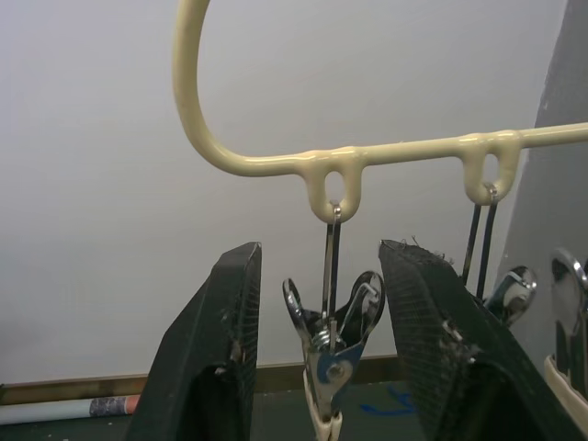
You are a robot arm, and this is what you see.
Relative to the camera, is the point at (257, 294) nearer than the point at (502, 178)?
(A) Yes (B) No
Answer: (A)
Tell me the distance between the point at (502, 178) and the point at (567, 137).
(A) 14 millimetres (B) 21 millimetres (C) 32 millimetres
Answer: (C)
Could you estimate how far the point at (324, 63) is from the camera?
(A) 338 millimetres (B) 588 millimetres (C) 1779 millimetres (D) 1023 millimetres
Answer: (B)
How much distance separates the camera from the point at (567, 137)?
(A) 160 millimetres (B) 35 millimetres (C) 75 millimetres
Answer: (A)
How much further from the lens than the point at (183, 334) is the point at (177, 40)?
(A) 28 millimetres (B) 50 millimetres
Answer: (A)
